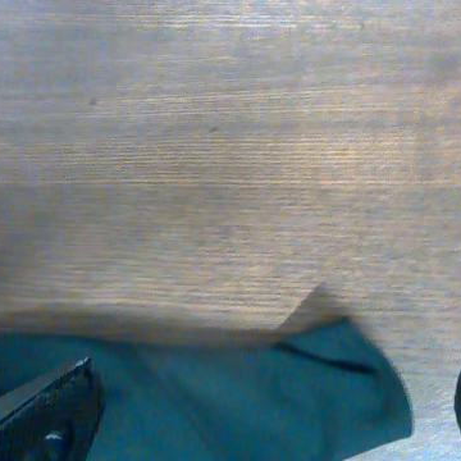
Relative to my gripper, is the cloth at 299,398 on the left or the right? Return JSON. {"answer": "right"}
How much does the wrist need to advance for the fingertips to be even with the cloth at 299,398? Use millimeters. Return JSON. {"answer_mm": 84}
